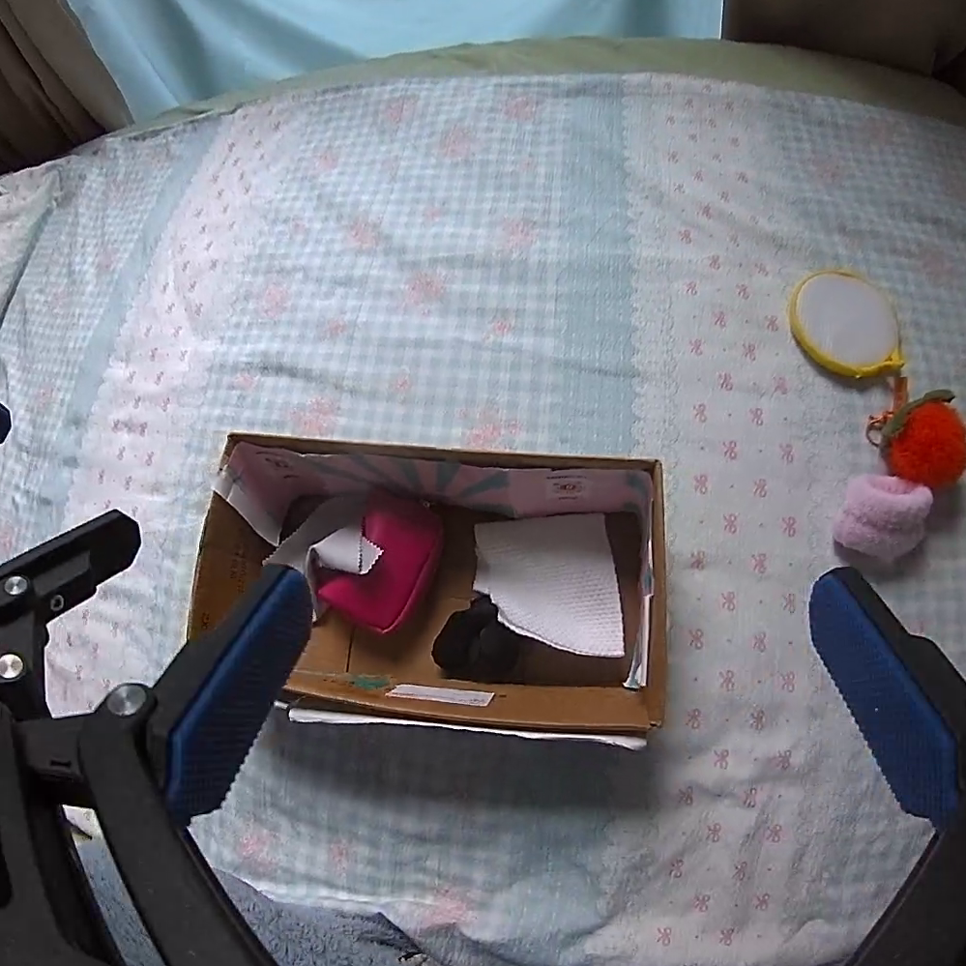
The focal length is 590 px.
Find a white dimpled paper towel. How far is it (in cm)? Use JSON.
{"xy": [545, 570], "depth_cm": 41.7}
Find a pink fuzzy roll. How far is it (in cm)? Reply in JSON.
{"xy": [884, 512], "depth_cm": 37.7}
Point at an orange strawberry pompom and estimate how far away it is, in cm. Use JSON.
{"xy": [927, 434], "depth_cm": 38.8}
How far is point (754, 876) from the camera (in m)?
0.31
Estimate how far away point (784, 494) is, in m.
0.44
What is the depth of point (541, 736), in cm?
29.8
